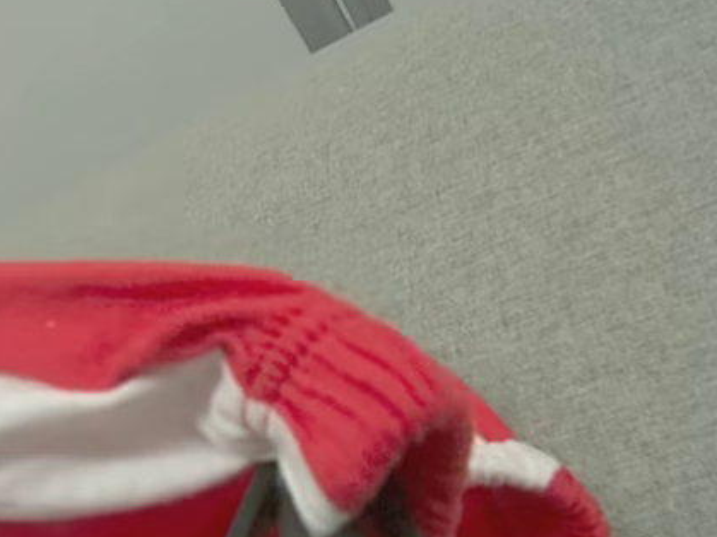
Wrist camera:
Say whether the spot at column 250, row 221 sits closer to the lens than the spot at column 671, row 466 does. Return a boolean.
false
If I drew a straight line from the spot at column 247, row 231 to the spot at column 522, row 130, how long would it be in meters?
0.10m
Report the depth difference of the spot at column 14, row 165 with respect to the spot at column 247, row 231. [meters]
0.48m
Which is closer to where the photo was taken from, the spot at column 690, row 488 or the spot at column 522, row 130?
the spot at column 690, row 488
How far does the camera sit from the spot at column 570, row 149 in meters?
0.24m
